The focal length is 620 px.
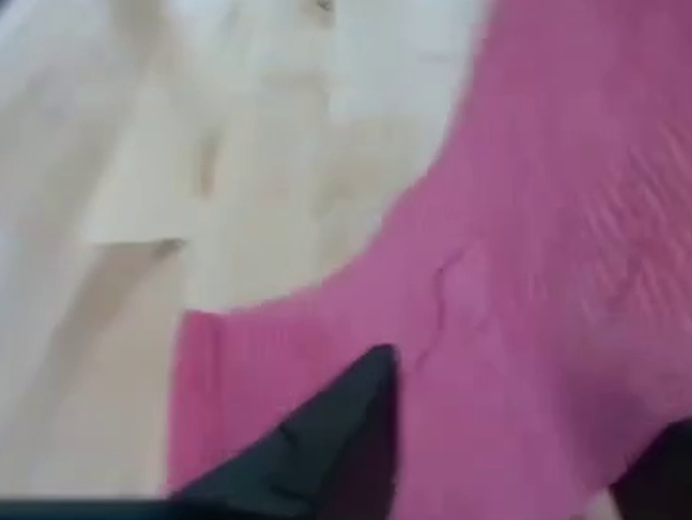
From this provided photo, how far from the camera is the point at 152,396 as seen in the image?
0.187 m

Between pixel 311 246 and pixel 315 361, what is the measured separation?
5.8 cm

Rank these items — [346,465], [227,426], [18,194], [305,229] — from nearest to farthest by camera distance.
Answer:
[346,465] → [227,426] → [305,229] → [18,194]

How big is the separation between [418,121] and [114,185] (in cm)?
12.4

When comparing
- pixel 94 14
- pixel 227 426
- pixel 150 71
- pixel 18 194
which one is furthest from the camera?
pixel 94 14

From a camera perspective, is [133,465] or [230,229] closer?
[133,465]

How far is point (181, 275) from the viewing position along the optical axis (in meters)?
0.219

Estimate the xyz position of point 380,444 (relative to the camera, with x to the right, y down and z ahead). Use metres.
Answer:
(0.005, 0.024, 0.082)

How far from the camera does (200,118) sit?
283 mm

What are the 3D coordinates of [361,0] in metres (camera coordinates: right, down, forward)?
(0.010, -0.142, 0.346)

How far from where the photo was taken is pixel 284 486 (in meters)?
0.061

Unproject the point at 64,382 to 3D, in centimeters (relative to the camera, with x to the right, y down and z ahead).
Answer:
(-8.1, 3.6, 19.4)

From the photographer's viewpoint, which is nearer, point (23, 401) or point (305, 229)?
point (23, 401)

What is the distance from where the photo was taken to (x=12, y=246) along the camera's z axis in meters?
0.239

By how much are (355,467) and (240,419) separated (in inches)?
4.16

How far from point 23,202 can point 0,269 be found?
3.5 centimetres

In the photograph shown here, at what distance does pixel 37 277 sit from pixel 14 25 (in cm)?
20.0

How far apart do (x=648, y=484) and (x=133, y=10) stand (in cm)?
36.2

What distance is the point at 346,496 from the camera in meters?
0.065

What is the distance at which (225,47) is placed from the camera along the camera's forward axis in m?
0.323

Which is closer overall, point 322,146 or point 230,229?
point 230,229

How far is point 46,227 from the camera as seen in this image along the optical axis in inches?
9.61

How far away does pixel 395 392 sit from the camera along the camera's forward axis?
0.296 ft
